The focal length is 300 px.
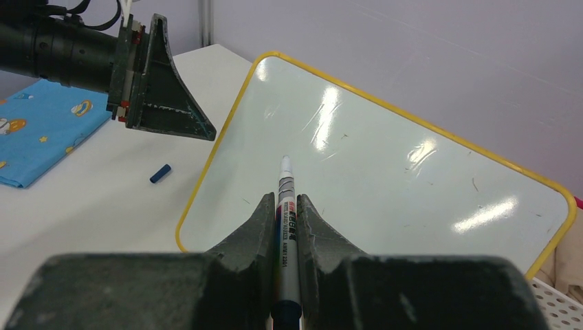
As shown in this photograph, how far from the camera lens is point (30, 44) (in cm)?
23.4

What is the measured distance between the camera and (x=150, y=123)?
0.889ft

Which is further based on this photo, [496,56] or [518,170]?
[496,56]

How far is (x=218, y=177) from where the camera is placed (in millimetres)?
365

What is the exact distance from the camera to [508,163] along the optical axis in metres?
0.268

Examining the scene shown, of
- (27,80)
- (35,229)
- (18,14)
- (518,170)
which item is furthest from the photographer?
(27,80)

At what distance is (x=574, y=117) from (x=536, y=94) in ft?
0.212

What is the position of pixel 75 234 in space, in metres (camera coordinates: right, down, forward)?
(-0.294, 0.094, 0.405)

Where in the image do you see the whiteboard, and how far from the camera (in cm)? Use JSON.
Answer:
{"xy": [384, 172], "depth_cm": 30.2}

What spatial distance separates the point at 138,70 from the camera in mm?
253

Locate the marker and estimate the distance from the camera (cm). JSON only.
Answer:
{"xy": [286, 180], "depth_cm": 17.1}

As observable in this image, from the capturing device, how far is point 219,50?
2.811 ft

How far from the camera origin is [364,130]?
1.011ft

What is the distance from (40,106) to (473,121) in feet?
2.702

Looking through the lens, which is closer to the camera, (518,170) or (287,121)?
(518,170)

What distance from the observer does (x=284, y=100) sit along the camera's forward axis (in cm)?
33.6

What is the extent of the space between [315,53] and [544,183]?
558mm

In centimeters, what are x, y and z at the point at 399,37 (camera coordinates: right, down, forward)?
(21.5, -25.3, 58.2)

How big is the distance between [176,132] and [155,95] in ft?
0.128
